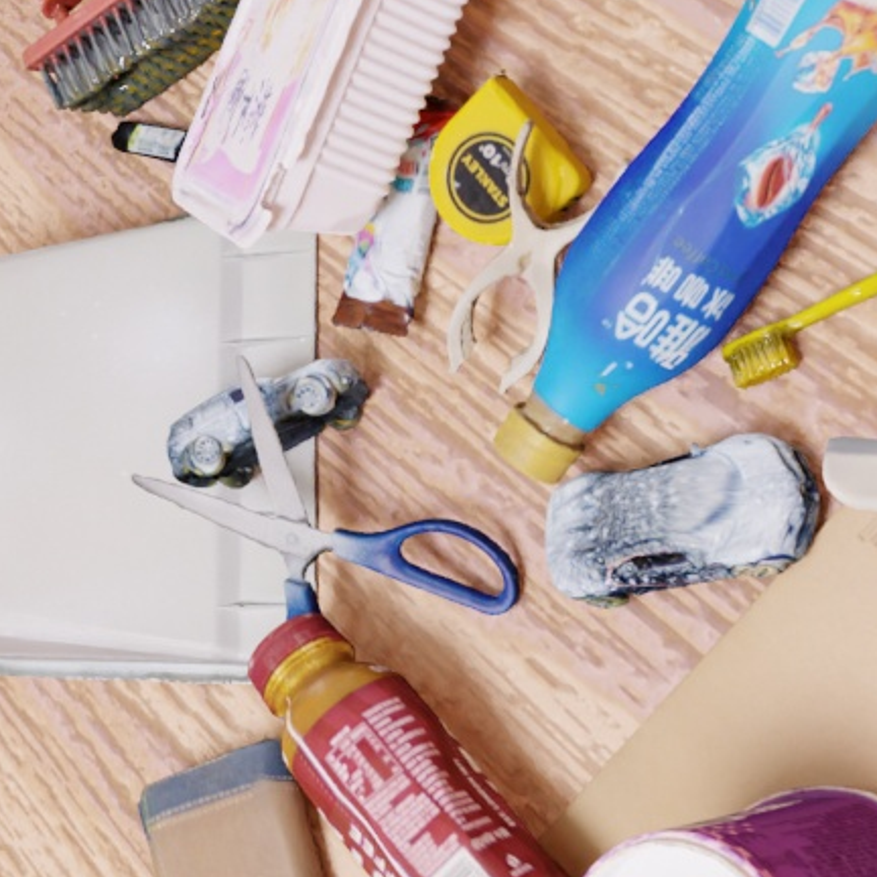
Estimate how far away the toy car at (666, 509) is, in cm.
65.9
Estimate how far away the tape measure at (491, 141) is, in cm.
73.5
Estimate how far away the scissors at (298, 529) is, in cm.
74.9
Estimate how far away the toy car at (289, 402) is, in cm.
78.4
